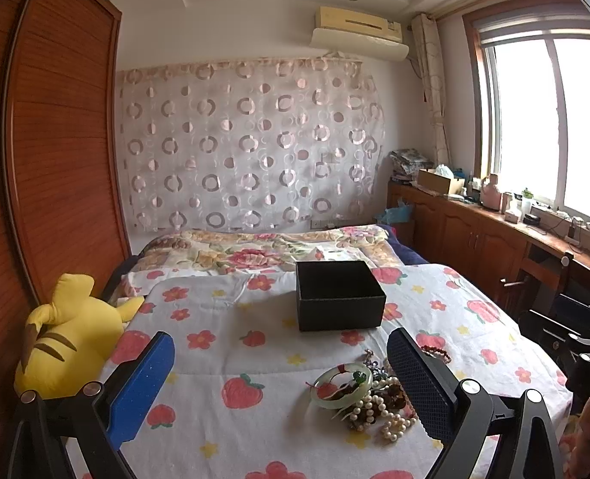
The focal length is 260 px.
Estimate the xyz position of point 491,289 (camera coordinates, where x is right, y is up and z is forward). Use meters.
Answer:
(1.170, -0.271, 1.222)

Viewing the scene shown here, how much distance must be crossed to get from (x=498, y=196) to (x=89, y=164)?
2.277 meters

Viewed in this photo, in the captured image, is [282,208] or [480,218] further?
[282,208]

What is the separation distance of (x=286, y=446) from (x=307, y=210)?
2.155 meters

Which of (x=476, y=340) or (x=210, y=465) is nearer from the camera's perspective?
(x=210, y=465)

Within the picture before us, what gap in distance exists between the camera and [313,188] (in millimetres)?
2247

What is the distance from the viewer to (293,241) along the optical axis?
1.459 m

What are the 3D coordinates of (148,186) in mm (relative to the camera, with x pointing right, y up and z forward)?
(-1226, 470, 1947)

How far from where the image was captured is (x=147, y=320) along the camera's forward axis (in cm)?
37.8

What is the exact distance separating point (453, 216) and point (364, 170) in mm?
944

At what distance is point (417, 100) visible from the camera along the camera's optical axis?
6.981 ft

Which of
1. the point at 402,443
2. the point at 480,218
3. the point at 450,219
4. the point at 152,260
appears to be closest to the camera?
the point at 402,443

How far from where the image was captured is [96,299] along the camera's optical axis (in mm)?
556

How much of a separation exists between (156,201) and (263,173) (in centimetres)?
93.8

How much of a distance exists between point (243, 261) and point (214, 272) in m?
0.164

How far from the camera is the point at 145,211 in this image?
2.006m

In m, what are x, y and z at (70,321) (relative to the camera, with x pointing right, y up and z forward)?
(-0.547, -0.191, 0.446)

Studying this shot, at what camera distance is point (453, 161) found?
1.946 m

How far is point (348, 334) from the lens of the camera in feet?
1.199

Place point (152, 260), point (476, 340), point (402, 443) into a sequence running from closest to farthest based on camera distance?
point (402, 443) < point (476, 340) < point (152, 260)

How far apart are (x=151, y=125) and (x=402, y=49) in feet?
7.444

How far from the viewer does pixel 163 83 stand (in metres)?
1.693

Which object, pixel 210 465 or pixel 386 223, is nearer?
pixel 210 465
